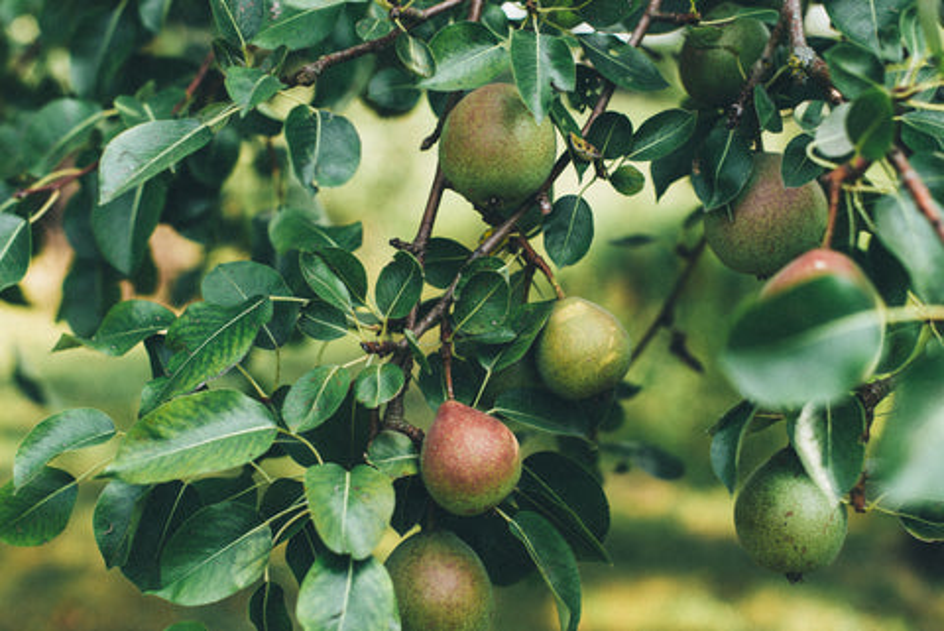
I'd like to know which is nearer the camera: the red blushed pear at column 817, row 270 or the green leaf at column 193, row 437.
The red blushed pear, it seems.
camera to the unripe pear at column 787, row 517 distance pls
The depth is 656 millimeters.
Say how much deeper pixel column 514, row 124 sits than pixel column 872, row 327.
Roughly 191 millimeters farther from the camera.
How far away does pixel column 549, row 400 sit from the point where this was shot?
It's about 693 millimeters away.
how far is it the unripe pear at column 787, row 517 to the red blushed pear at column 817, row 270
Approximately 205 millimeters.
In this photo, does pixel column 742, row 132 lie less than 300 millimeters from the point the shot was taken from?
no
